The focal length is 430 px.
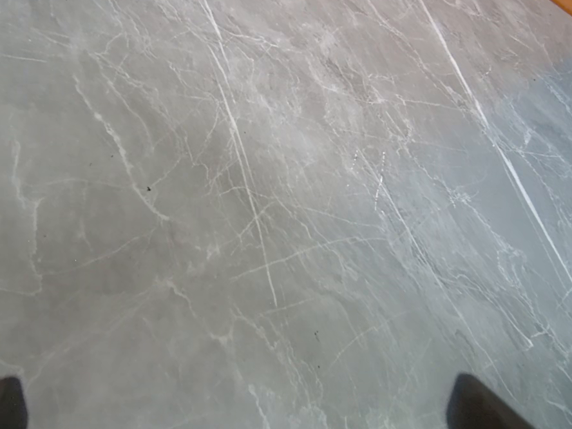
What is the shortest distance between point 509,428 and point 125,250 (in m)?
0.157

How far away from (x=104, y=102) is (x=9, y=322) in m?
0.103

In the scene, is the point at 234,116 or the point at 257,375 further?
the point at 234,116

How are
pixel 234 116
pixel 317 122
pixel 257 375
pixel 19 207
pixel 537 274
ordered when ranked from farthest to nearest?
pixel 537 274 > pixel 317 122 > pixel 234 116 > pixel 257 375 > pixel 19 207

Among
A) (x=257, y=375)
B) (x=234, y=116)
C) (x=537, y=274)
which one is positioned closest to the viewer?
(x=257, y=375)

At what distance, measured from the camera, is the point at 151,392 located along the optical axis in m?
0.184

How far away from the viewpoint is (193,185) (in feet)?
0.715

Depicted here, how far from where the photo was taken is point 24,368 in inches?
6.49

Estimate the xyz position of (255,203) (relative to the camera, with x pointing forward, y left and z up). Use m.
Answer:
(0.231, 0.018, 0.007)

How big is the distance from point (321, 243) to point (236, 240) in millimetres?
50

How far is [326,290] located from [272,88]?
0.115m

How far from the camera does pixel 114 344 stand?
0.596ft

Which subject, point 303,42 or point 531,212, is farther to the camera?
point 531,212

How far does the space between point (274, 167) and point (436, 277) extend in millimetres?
114

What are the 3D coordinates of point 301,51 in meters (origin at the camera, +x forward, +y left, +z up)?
(0.280, -0.009, 0.102)

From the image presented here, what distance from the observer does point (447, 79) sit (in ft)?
1.115

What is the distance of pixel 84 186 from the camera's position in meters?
0.192

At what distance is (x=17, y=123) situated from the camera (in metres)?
0.186

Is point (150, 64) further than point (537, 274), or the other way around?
point (537, 274)

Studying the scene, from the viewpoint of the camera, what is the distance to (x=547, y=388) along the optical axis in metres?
0.285

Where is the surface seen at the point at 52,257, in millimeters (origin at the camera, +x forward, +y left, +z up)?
(179, 100, -17)

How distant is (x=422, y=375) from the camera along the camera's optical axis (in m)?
0.247

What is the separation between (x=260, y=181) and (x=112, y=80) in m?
0.094
